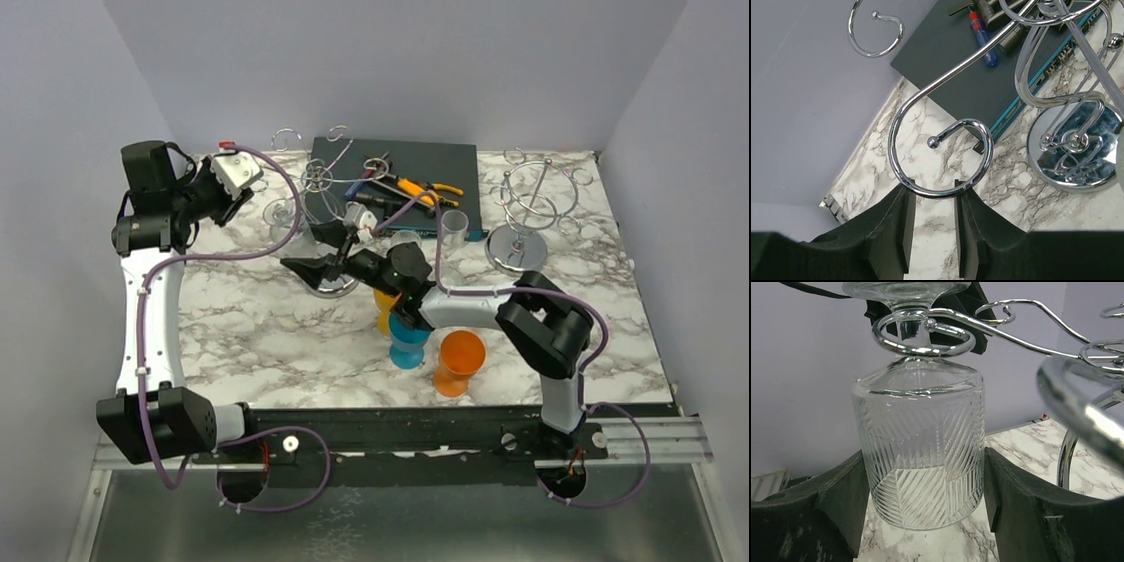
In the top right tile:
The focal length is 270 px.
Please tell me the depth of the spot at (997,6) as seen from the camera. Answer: 48.3 cm
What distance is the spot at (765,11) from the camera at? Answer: 41.5 cm
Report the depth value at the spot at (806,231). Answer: 55.8 cm
